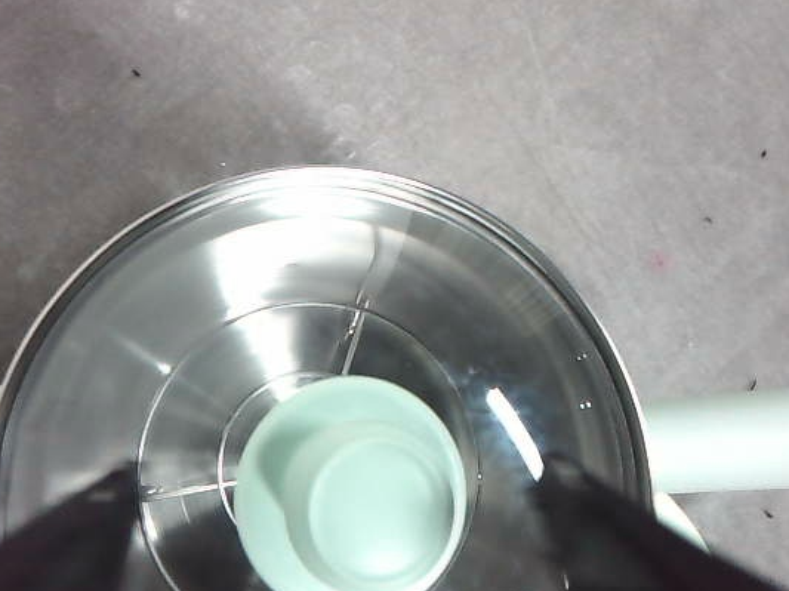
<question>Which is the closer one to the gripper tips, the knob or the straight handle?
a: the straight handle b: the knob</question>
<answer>b</answer>
